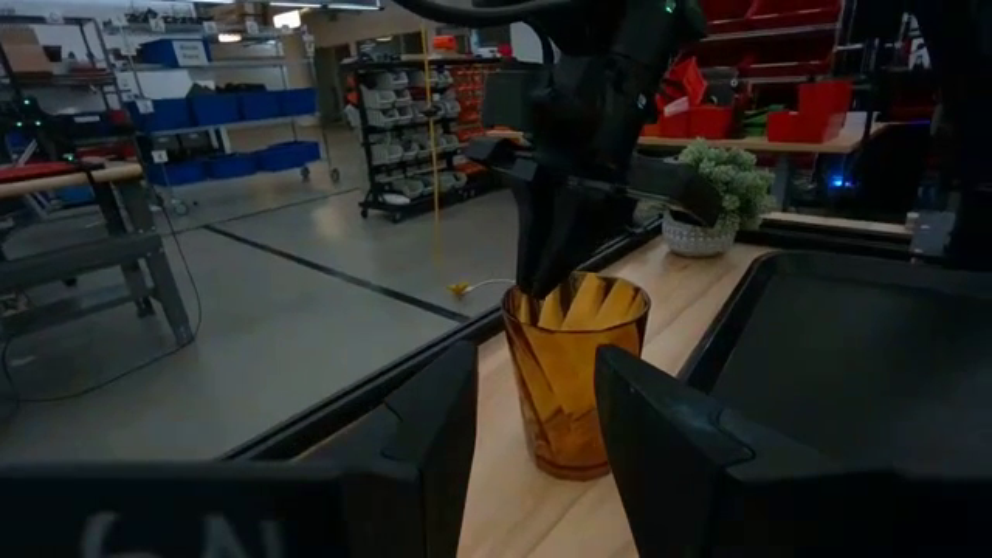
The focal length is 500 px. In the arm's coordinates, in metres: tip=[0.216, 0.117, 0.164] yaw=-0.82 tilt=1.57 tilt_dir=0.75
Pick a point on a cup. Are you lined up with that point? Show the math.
Cup: at (575, 374)
Spot straight below the gripper: below the picture
Error right in the picture ~ 0.030 m
Error up in the picture ~ 0.157 m
Picture right, in the arm's axes = (cos(yaw), sin(yaw)) = (cos(-0.82), sin(-0.82)) = (0.682, -0.731)
Picture up, in the arm's axes = (-sin(yaw), cos(yaw)) = (0.731, 0.682)
Move = error right * picture right + error up * picture up = 0.030 * (0.682, -0.731) + 0.157 * (0.731, 0.682) = (0.135, 0.085) m
Target = tip + move = (0.216, 0.117) + (0.135, 0.085) = (0.351, 0.202) m
Distance to move = sqrt(0.135**2 + 0.085**2) = 0.160 m
Lined up (within 0.02 m)? 0.160 >= 0.02, so no
